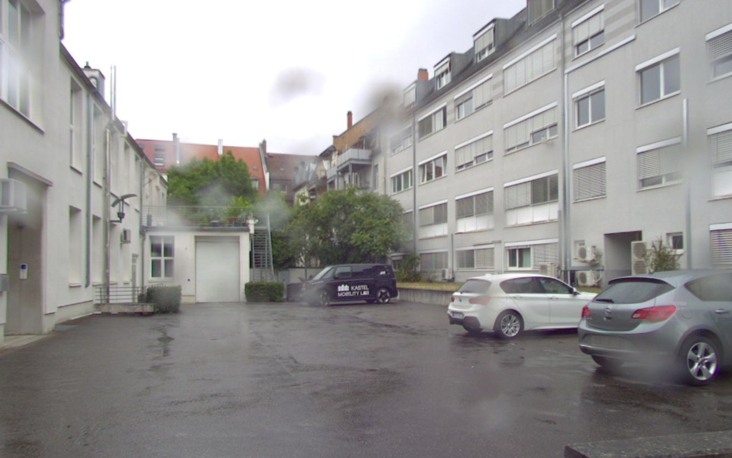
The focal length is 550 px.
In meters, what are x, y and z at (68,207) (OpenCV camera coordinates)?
(-9.21, -0.63, 16.72)

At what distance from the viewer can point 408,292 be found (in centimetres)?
2713

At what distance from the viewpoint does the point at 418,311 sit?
21.6m

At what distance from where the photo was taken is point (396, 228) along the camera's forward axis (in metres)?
36.9

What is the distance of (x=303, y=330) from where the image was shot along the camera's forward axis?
14.5 metres

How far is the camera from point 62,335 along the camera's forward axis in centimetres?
1244

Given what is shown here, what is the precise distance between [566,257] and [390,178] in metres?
21.4

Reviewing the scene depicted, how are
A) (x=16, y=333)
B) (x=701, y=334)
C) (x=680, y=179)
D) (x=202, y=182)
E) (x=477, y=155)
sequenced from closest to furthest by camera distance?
(x=701, y=334)
(x=16, y=333)
(x=680, y=179)
(x=477, y=155)
(x=202, y=182)

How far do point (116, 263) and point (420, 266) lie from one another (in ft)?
70.3

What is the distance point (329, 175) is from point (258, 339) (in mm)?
44632

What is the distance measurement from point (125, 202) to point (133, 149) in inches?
120

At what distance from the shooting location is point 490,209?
100 ft

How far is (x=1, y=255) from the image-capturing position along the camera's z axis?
405 inches

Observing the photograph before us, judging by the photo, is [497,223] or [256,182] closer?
[497,223]

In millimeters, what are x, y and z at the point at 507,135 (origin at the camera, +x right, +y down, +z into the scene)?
(7392, -4717, 29231)

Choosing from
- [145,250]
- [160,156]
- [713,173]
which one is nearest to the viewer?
[713,173]

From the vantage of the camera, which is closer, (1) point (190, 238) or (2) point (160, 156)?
(1) point (190, 238)

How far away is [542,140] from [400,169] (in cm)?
1757

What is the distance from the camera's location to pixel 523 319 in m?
12.3

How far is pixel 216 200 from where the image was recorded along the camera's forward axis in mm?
59757

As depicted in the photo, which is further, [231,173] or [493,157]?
[231,173]

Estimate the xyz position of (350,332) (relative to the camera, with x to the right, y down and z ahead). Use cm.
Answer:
(-39, 255, 1378)

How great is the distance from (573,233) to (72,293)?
64.7 ft
